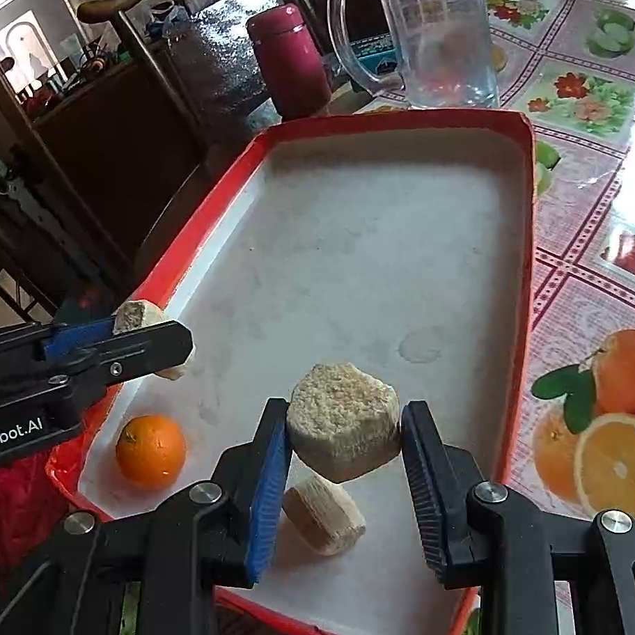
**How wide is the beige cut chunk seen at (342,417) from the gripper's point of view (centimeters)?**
2.9cm

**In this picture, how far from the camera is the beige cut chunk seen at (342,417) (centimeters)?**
10.6cm

